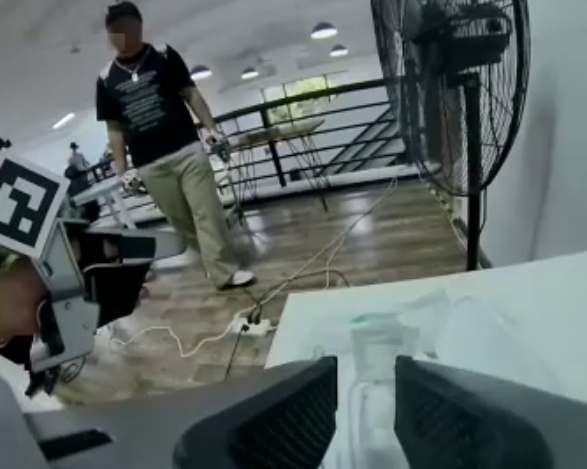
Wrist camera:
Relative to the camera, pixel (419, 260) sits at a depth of 133 centimeters.
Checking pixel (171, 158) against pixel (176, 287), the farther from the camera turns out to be pixel (176, 287).
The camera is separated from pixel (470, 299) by 20 centimeters.
